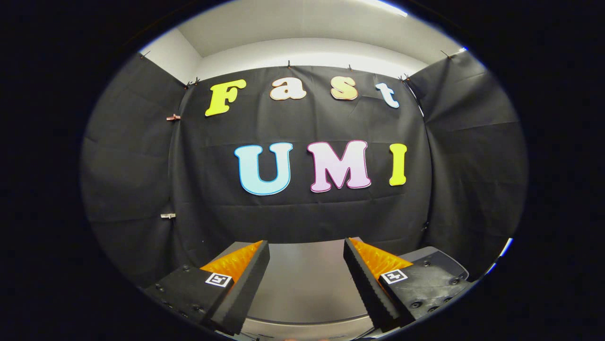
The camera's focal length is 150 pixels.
- So how far away from us is pixel (197, 237) in this picture? [cm] A rough figure will do.
- ~67 centimeters.
- So how far away from us is the black cloth wall @ (302, 212) in this picture? [cm] A rough figure will do.
- ~74 centimeters.
- So how far away from us is pixel (296, 206) in this picture? [cm] A rough figure will do.
- ~74 centimeters.
